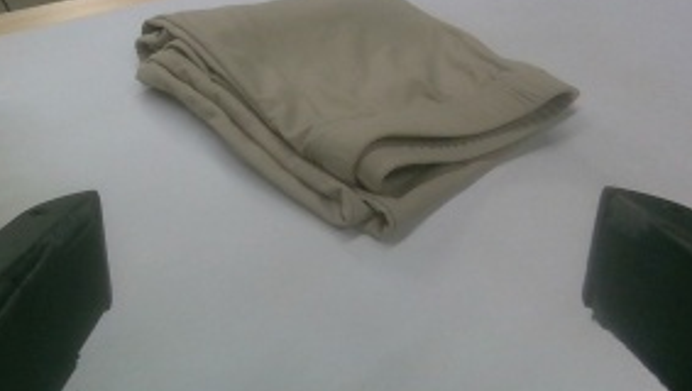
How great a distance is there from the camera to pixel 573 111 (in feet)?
0.99

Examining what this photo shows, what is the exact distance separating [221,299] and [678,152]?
0.773 ft

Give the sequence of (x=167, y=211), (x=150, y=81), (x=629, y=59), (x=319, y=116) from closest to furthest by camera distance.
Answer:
(x=167, y=211) < (x=319, y=116) < (x=150, y=81) < (x=629, y=59)

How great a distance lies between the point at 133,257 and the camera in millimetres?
205

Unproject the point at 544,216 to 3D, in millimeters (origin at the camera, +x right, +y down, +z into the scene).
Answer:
(84, 9, 238)

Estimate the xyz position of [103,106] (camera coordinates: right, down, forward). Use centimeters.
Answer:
(-13.6, -5.0, 28.4)

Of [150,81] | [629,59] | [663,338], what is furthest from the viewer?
[629,59]

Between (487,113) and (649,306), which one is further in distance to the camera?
(487,113)

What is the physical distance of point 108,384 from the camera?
0.16m

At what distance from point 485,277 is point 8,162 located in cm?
22.5

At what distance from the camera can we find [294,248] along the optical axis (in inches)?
8.43

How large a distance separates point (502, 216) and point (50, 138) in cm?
22.4

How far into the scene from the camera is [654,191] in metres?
0.25

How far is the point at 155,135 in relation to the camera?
0.27 m

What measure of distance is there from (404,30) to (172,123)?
0.522 feet

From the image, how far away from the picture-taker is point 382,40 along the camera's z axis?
1.075 ft

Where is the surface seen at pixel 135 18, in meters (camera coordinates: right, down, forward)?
(-0.154, -0.130, 0.372)

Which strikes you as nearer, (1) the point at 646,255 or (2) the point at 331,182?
(1) the point at 646,255

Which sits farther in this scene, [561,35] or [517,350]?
[561,35]

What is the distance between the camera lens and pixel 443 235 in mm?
225

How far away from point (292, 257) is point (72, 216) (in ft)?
0.44

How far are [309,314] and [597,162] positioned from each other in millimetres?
166

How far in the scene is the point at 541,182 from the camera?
256 mm
